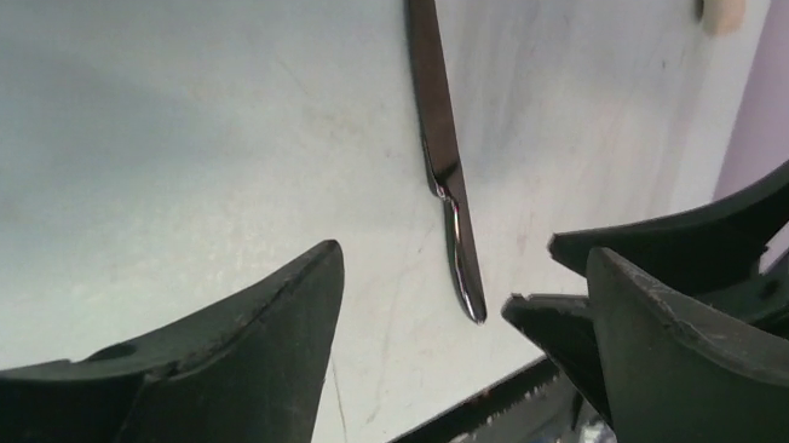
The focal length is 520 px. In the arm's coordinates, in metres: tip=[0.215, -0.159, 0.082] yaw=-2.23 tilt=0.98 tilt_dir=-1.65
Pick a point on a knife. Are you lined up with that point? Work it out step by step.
Knife: pixel (444, 176)
Spot straight below the gripper: (307, 195)
Offset right in the image ≈ 0.073 m
Offset up in the image ≈ -0.014 m, after correcting for the viewing angle (in raw pixels, the point is above the landing spot)
Image right, in the arm's axes = (cos(yaw), sin(yaw)) = (cos(-2.23), sin(-2.23)) = (-0.612, -0.790)
Image up, in the arm's axes = (-sin(yaw), cos(yaw)) = (0.790, -0.612)
Move = offset right × image right + offset up × image up = 0.073 × (-0.612, -0.790) + (-0.014) × (0.790, -0.612) = (-0.056, -0.049) m
New position = tip + move = (0.215, -0.159) + (-0.056, -0.049) = (0.159, -0.208) m
Length of the move = √((-0.056)² + (-0.049)²) = 0.074 m
Lined up (within 0.02 m)? 0.074 ≥ 0.02, so no
